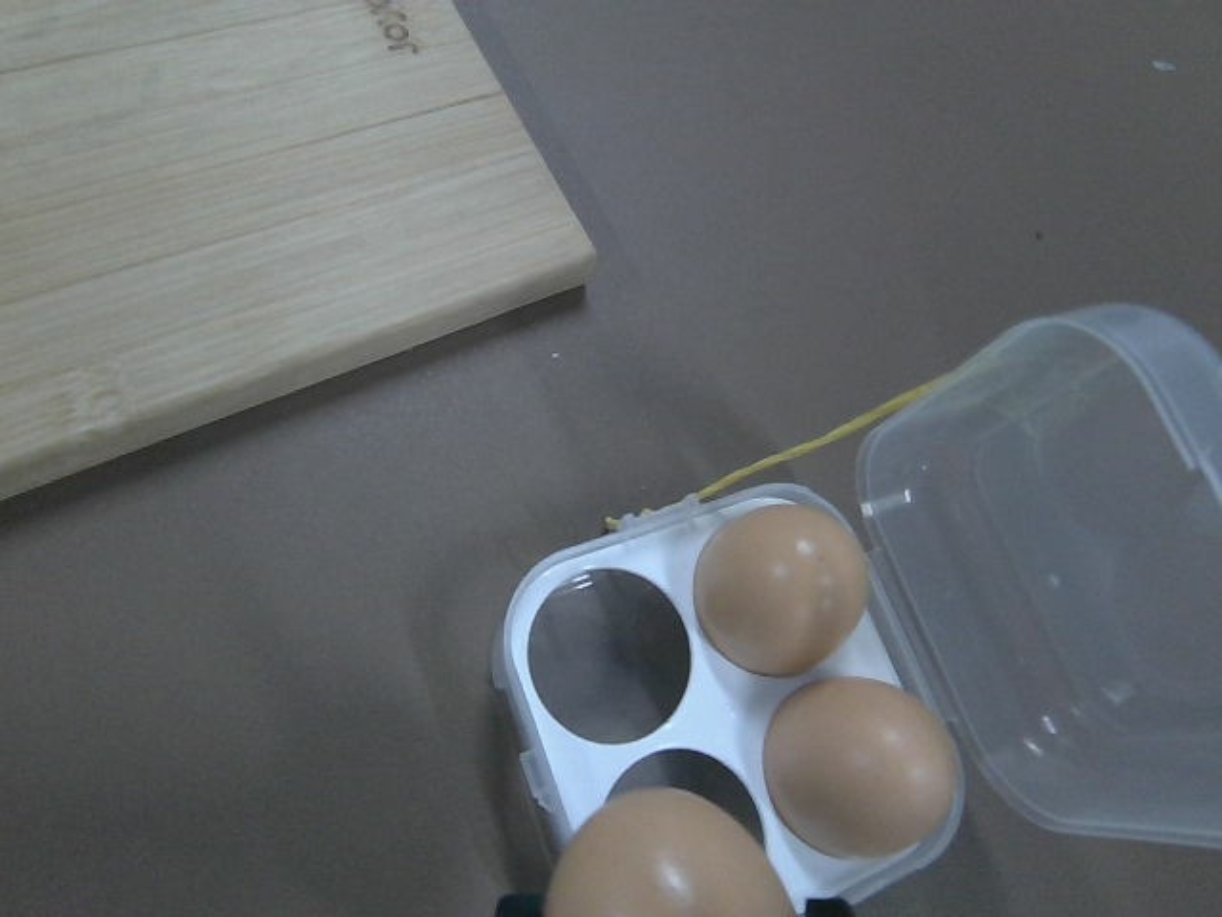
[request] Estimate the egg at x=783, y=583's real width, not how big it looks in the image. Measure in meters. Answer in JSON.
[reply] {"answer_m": 0.04}
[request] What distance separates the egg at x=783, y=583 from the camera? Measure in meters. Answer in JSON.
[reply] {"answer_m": 0.21}
